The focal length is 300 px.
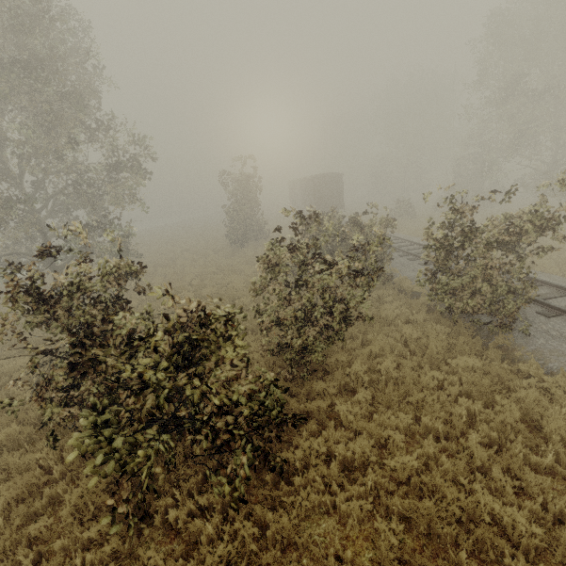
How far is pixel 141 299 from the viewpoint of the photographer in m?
16.0

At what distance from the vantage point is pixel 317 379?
7.98 m

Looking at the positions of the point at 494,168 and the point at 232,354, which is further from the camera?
the point at 494,168

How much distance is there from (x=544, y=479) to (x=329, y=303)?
4764 millimetres

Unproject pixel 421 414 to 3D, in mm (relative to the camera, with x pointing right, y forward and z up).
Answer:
(3020, 6484, -2869)

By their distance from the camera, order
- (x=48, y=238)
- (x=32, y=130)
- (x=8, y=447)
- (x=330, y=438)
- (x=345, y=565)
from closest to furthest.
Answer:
(x=345, y=565) → (x=330, y=438) → (x=8, y=447) → (x=32, y=130) → (x=48, y=238)

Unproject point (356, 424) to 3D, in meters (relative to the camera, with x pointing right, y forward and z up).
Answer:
(1.50, 6.08, -2.88)

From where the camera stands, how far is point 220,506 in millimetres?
4974

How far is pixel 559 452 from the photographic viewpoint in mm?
5159

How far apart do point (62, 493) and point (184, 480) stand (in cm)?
221

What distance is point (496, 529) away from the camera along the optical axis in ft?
13.3

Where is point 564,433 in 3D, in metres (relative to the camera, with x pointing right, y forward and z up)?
(5.01, 5.25, -2.68)

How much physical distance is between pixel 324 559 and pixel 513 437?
3.88 meters

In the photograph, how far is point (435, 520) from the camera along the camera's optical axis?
4.24 m

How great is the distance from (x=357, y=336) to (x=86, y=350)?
300 inches

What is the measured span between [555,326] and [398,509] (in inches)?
277

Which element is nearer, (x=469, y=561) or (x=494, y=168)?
(x=469, y=561)

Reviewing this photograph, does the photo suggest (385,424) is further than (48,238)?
No

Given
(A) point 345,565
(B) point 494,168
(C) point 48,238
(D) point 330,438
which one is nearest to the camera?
(A) point 345,565
